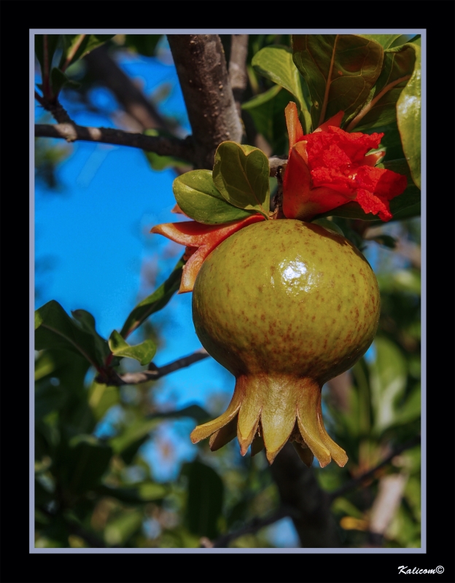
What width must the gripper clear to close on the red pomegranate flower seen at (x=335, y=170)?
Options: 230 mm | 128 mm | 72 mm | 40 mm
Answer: 40 mm
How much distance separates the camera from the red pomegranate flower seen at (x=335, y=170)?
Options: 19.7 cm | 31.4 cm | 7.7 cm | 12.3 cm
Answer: 31.4 cm
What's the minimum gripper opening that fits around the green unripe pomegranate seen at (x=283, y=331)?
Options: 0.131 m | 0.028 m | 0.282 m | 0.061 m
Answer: 0.061 m
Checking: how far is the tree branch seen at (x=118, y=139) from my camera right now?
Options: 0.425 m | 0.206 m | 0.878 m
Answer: 0.425 m
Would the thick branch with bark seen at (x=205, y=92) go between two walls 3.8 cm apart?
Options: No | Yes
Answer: Yes
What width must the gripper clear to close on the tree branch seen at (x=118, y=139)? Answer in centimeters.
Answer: 0.7 cm
